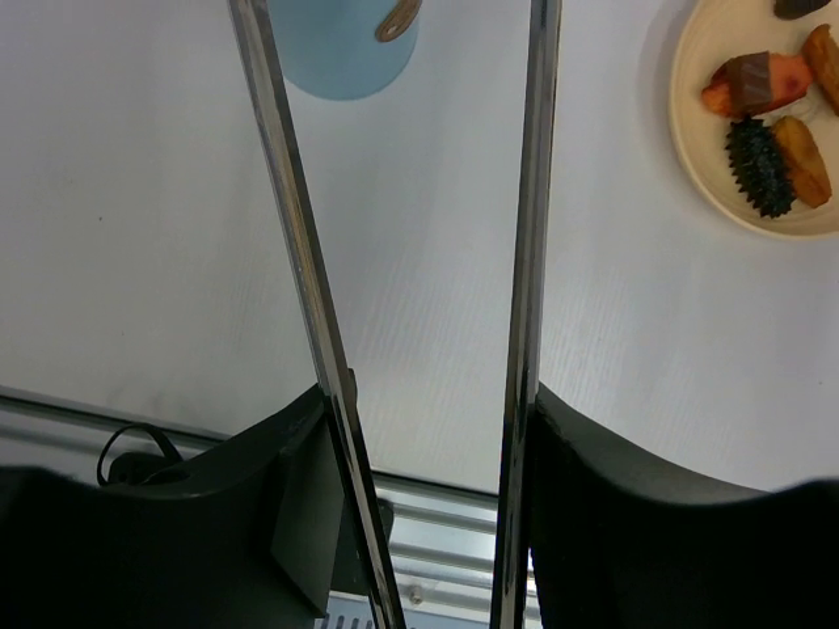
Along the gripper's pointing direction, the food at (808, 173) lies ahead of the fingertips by 0.227 m.
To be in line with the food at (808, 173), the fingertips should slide 0.266 m right.
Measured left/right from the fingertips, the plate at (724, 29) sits 0.205 m right.
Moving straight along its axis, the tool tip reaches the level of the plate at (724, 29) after 0.303 m.
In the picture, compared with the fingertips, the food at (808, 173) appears higher.
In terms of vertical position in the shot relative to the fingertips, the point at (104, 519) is further down.
